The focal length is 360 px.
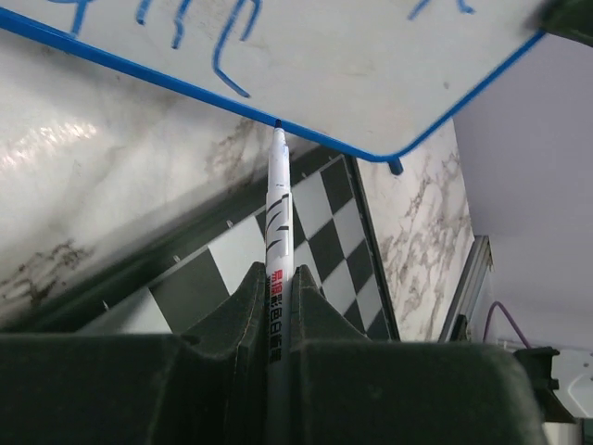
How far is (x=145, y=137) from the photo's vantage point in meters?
0.18

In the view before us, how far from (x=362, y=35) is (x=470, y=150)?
1.870 feet

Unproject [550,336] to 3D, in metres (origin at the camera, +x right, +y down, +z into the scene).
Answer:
(0.544, 0.235, 0.774)

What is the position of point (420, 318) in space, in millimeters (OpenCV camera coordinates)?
(154, 116, 460)

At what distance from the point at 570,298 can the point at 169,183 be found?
2.651 ft

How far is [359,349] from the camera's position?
0.111 feet

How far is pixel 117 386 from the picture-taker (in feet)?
0.10

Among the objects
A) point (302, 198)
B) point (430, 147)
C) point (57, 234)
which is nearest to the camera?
point (57, 234)

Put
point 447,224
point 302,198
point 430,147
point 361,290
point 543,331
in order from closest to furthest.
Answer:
point 302,198, point 361,290, point 430,147, point 447,224, point 543,331

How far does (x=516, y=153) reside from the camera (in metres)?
0.61

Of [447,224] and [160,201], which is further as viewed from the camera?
[447,224]

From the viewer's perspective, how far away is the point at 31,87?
0.14 m

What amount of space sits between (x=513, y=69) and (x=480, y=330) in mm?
469

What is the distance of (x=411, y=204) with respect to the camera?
1.443 feet

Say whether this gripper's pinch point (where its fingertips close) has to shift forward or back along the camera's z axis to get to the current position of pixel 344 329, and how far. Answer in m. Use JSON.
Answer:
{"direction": "back", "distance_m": 0.070}

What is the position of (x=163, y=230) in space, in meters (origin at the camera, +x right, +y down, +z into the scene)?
(-0.068, 0.002, 0.183)

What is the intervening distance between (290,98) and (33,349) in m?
0.15

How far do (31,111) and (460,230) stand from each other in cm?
59.8

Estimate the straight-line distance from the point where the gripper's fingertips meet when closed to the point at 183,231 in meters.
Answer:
0.05

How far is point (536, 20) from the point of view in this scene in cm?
15.8

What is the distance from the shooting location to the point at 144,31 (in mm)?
124

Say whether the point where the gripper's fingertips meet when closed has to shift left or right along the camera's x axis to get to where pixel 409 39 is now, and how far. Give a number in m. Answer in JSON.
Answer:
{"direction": "right", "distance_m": 0.053}

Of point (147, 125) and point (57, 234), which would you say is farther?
point (147, 125)

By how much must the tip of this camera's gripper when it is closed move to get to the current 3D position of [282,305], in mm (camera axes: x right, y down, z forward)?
(2, 2, -51)

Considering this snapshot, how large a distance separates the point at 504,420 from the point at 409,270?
0.42 m

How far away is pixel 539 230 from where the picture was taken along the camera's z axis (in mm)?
662

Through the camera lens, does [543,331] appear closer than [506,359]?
No
